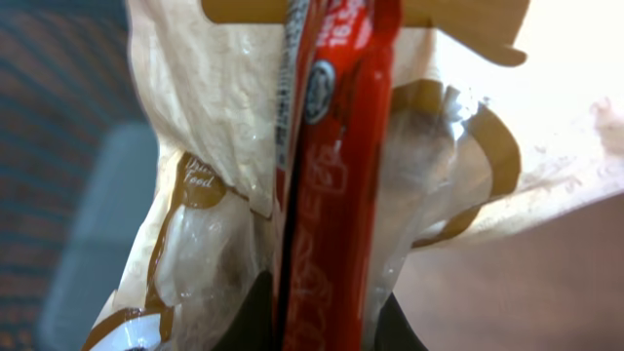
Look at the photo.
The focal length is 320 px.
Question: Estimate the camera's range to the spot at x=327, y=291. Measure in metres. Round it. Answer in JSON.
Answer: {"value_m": 0.07}

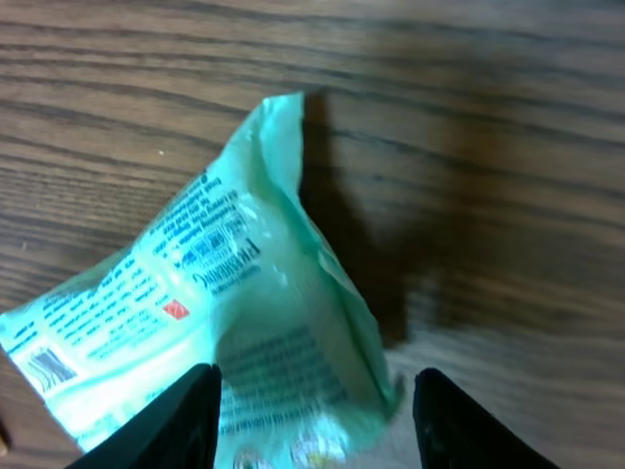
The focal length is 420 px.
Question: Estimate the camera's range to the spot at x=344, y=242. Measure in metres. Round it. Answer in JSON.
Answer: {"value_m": 0.11}

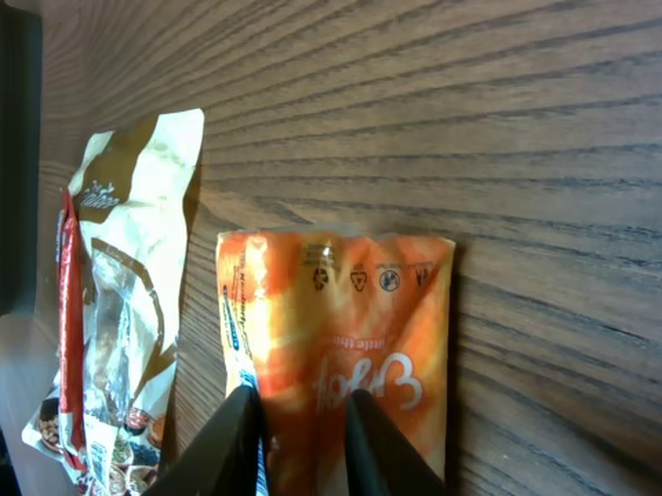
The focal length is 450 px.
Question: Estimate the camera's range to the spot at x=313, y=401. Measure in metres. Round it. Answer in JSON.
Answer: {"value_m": 0.09}

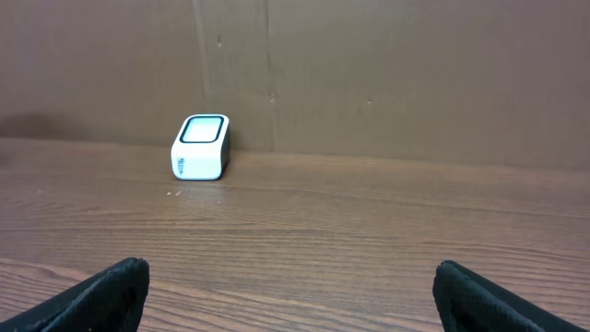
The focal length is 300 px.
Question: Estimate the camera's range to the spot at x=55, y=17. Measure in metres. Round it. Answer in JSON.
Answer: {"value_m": 0.63}

